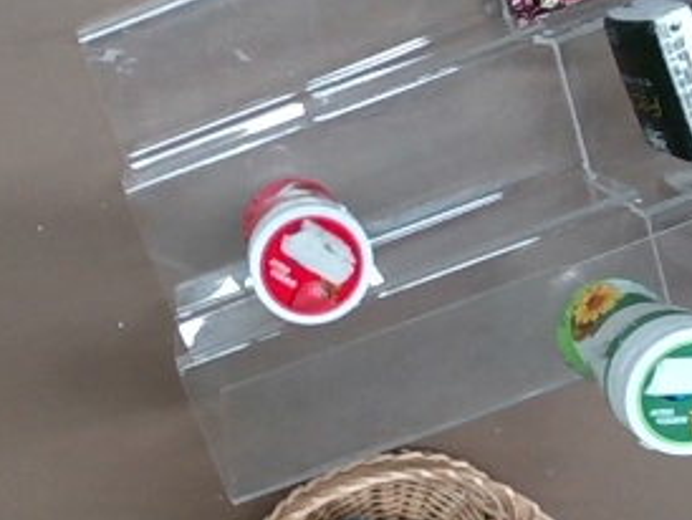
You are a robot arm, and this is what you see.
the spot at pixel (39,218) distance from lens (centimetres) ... 56.3
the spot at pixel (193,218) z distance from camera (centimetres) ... 57.1
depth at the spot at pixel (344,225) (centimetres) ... 40.8
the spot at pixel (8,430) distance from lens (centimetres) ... 59.3
